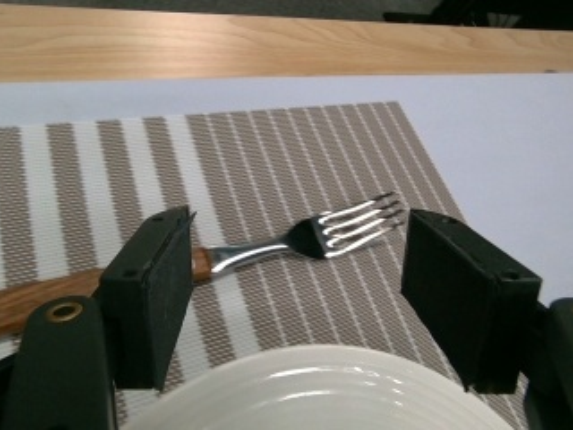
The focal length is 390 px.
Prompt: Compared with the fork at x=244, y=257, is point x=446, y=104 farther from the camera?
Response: yes

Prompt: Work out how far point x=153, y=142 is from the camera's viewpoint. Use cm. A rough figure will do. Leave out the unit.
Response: 20

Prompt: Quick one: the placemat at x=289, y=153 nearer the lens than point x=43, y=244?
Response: no

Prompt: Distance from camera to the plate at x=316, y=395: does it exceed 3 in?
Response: yes

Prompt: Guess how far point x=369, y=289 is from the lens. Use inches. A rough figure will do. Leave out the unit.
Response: 8

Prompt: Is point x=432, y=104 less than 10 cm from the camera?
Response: no

